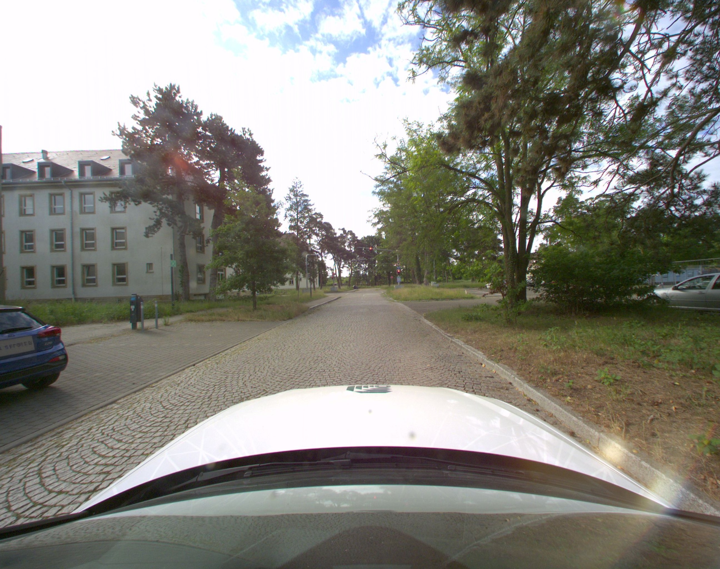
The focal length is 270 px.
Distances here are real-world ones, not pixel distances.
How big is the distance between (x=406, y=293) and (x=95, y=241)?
30.4 meters

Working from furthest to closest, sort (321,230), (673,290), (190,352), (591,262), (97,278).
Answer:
(321,230), (97,278), (673,290), (591,262), (190,352)

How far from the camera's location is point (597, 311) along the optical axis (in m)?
9.22

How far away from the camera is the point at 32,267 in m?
26.1

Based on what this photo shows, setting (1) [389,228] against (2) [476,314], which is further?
(1) [389,228]

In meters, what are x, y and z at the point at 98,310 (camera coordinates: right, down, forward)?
(-13.50, 1.37, 13.63)

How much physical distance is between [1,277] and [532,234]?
25611 mm

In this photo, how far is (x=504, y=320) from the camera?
27.6 ft

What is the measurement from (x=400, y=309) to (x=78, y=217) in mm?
32376

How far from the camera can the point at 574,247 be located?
12.2 meters

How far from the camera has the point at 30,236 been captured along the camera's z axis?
2707cm

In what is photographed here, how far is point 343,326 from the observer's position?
9.84m

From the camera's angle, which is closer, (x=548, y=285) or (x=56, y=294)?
(x=548, y=285)

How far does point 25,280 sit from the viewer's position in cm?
2622

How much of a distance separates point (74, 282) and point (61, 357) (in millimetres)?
31321

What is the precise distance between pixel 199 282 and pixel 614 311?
34.0 meters

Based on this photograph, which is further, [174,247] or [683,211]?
[174,247]

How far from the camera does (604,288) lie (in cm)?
971

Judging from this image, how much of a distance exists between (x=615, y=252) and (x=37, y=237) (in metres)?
43.3

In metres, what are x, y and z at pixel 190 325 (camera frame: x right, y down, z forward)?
(-7.67, 1.84, 11.84)

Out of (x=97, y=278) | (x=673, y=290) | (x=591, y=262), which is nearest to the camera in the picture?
(x=591, y=262)

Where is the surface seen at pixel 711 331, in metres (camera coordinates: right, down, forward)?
(6.56, 0.91, 5.10)

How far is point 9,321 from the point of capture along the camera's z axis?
156 inches
